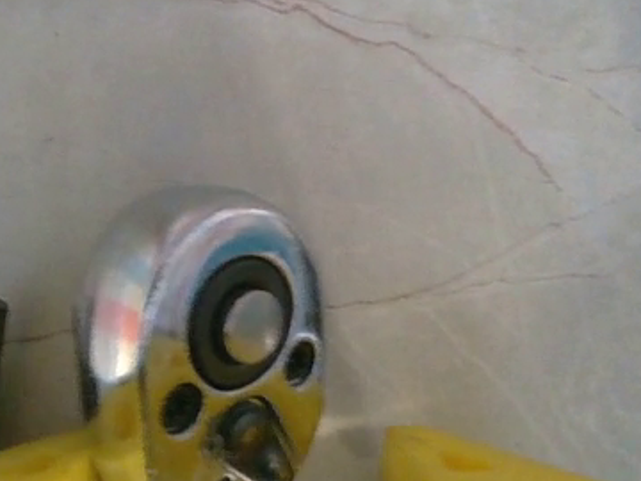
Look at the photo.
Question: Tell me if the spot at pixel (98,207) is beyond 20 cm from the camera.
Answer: No

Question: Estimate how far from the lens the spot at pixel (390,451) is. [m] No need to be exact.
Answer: 0.09 m

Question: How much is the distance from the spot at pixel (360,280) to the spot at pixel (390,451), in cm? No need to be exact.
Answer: 2 cm

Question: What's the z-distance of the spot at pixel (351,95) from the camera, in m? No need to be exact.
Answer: 0.09 m

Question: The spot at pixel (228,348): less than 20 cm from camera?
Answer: Yes

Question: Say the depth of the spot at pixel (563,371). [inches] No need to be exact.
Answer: 4 in

